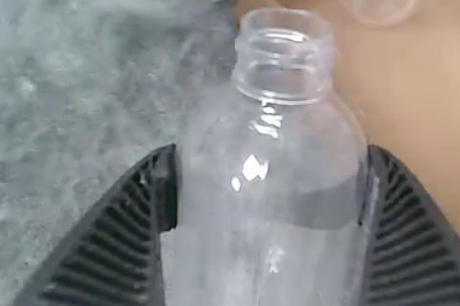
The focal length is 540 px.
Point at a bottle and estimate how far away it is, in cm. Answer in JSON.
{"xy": [263, 269], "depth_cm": 13.2}
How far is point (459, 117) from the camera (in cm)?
24.5
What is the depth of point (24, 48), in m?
0.21
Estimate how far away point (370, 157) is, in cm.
13.3
